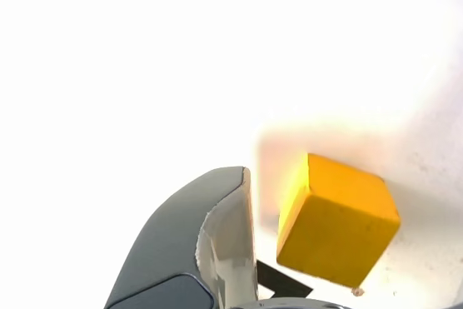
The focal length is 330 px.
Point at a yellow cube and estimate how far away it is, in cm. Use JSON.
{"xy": [339, 218], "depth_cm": 12.7}
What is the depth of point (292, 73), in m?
0.142
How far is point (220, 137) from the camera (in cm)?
16.3
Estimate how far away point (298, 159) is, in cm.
16.2
